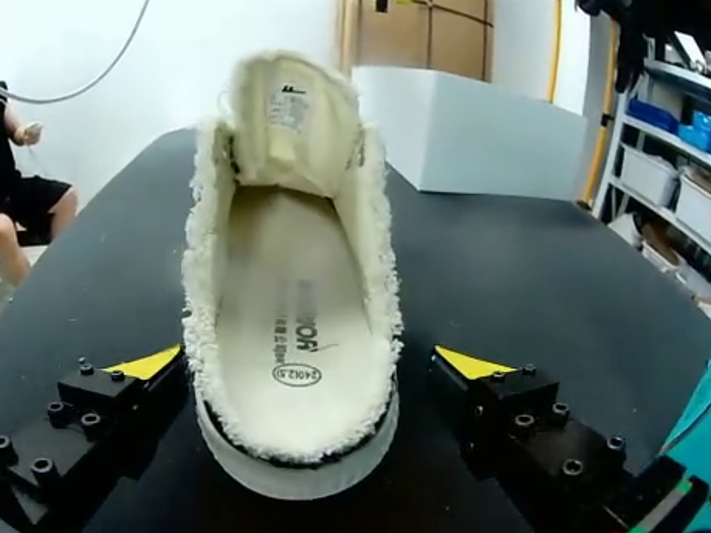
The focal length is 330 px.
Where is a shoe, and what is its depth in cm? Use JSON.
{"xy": [295, 321], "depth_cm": 13.4}
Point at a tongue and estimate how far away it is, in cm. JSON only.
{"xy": [298, 123], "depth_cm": 18.4}
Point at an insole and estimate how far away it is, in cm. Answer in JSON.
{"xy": [304, 381], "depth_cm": 10.6}
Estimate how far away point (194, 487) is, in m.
0.089
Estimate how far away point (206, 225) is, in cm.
11.4
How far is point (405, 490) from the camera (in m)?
0.092
